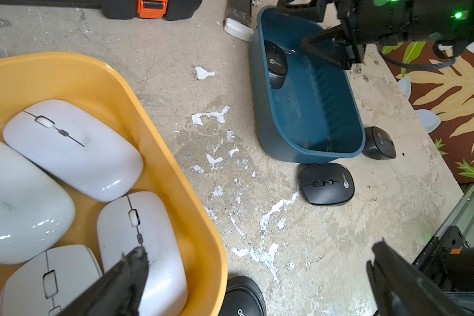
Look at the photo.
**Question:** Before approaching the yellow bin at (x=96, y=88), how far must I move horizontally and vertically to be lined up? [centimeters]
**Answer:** left: 16.7 and up: 1.8

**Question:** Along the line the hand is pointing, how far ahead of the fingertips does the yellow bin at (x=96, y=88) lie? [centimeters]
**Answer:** 15.8

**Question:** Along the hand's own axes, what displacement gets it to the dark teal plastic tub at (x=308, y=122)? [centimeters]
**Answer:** right: 7.7, down: 8.5 and forward: 30.0

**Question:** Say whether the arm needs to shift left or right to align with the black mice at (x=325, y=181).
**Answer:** right

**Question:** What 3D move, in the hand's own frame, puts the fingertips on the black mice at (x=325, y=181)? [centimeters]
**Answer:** right: 8.7, down: 12.6 and forward: 20.1

